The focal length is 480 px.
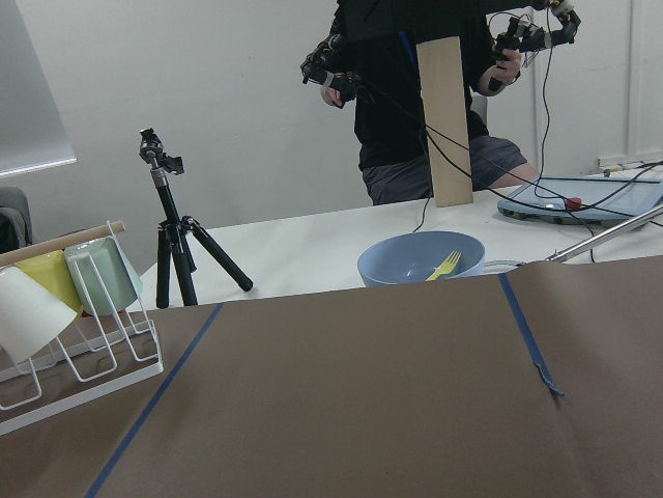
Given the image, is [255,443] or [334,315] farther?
[334,315]

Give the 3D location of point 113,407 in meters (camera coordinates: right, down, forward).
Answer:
(-0.238, 0.170, 0.525)

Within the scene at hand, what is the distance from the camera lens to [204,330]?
2.114ft

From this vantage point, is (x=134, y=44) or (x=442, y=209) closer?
(x=442, y=209)

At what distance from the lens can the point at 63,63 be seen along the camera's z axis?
242.4 cm

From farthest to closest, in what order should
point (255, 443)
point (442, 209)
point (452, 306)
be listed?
point (442, 209), point (452, 306), point (255, 443)

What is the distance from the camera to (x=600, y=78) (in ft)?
7.250

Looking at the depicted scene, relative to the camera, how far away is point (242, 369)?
54.4cm

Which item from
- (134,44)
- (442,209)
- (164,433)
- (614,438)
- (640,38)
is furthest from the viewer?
(134,44)

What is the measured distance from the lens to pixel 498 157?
4.869 feet

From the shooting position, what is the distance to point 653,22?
2.093 meters

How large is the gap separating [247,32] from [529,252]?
74.74 inches

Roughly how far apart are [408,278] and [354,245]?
30.3cm

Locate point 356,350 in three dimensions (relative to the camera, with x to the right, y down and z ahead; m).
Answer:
(0.028, 0.110, 0.539)

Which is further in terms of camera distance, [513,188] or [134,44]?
[134,44]

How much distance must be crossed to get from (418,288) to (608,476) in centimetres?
32.9

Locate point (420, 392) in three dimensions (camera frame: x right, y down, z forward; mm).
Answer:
(83, 133, 456)

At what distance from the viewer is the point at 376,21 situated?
1.074m

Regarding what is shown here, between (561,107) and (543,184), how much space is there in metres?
1.391

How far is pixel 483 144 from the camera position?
1.521 m

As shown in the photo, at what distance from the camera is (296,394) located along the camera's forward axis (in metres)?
0.486

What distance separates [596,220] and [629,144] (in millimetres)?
1736

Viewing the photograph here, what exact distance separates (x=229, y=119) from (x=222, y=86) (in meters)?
0.162
